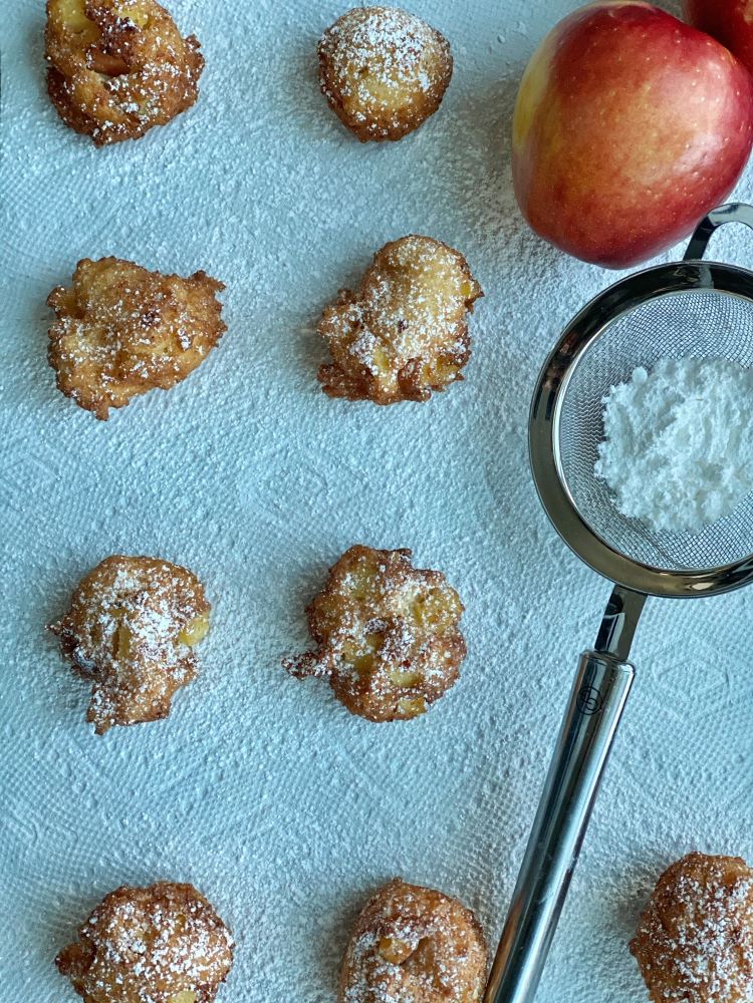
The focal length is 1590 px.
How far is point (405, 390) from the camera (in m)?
0.473
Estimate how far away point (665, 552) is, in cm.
46.8
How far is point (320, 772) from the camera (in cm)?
48.0
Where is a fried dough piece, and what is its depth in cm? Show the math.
Location: (134, 636)
Opposite edges: (101, 734), (152, 558)
Apparent span = √((152 − 101)² + (734 − 558)²) = 183 px
Physical span ≈ 5.4 cm
Distance from the camera = focal length × physical span / apparent span = 1590 × 5.4 / 183 = 46.9 cm
